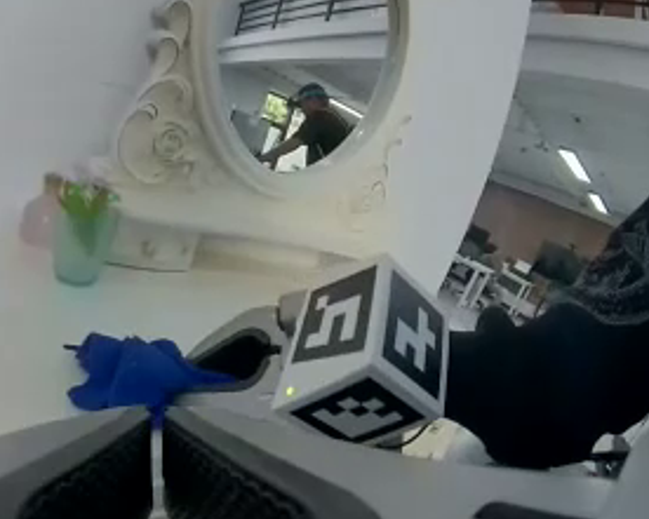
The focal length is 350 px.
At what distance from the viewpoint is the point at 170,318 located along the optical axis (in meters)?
0.400

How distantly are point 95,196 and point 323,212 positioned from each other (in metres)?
0.560

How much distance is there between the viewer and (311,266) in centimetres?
84.6

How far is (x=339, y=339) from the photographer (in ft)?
0.593

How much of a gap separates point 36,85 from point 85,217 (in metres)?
0.298

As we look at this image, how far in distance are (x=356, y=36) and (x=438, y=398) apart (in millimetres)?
789

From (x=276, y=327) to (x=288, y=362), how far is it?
0.063 meters

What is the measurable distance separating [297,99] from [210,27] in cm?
26.5

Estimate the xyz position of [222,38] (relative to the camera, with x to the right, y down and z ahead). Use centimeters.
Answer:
(-15.3, -39.5, 54.8)

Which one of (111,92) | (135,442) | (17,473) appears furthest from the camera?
(111,92)

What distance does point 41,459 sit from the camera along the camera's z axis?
56 millimetres

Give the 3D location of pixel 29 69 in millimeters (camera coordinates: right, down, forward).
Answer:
(-431, -308, 369)

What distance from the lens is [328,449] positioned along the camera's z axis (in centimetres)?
8.8

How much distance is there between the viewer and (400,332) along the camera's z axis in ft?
0.594

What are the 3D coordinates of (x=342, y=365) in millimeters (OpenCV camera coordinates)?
(9, 48, 169)

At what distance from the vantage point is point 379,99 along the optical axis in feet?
2.711

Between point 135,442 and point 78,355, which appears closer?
point 135,442

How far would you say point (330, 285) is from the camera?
0.215m

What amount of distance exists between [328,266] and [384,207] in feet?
0.738

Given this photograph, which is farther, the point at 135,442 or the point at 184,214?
the point at 184,214

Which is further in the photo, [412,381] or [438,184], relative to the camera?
[438,184]

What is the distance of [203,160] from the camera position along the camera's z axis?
1.912 feet

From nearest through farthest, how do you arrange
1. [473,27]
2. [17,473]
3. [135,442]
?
[17,473], [135,442], [473,27]
